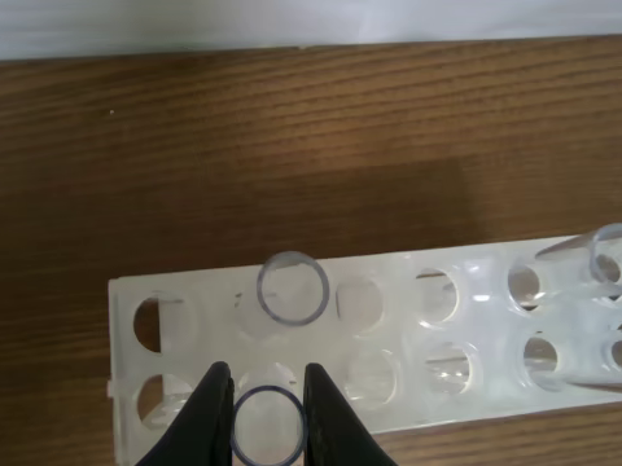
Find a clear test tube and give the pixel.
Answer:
(267,434)

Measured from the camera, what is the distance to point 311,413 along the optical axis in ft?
0.243

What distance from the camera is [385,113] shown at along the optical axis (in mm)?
257

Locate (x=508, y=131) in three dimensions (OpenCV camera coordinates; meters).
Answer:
(0.120, -0.062, 0.270)

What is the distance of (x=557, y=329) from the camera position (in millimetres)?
144

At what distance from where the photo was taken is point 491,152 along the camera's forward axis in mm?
264

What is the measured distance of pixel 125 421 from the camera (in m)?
0.113

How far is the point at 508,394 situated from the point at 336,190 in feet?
0.442

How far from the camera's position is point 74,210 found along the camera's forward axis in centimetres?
21.2

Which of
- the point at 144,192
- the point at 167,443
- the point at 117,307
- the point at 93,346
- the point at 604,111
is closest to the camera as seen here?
the point at 167,443

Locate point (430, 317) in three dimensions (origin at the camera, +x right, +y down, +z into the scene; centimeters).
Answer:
(3.8, 2.7, 14.0)

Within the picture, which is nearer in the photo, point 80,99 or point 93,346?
point 93,346

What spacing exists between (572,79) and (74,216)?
0.315 meters

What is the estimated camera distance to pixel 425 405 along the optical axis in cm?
13.3

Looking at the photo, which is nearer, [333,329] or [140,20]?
[333,329]

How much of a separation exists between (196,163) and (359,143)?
9.5 cm

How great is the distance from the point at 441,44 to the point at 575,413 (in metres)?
0.227

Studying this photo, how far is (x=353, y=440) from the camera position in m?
0.062

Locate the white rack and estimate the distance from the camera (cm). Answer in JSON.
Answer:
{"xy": [380, 324], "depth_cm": 13.6}
